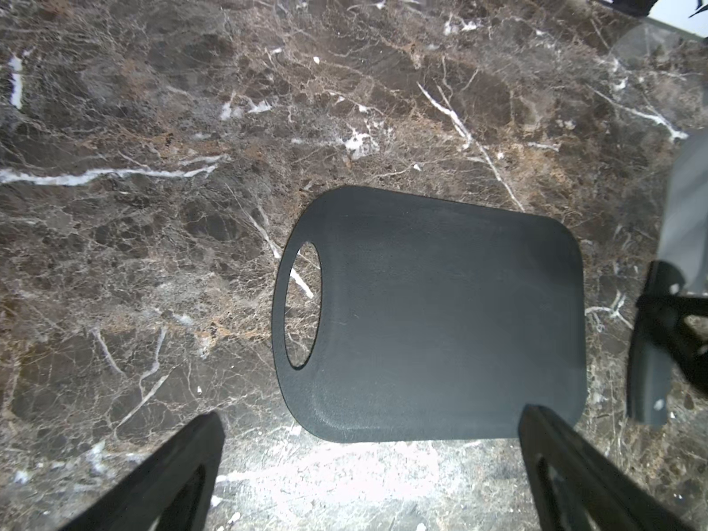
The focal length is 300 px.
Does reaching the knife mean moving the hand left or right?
The knife is positioned to the gripper's right.
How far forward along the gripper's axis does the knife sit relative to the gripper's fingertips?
The forward distance from the fingertips along the tool axis to the knife is 166mm.
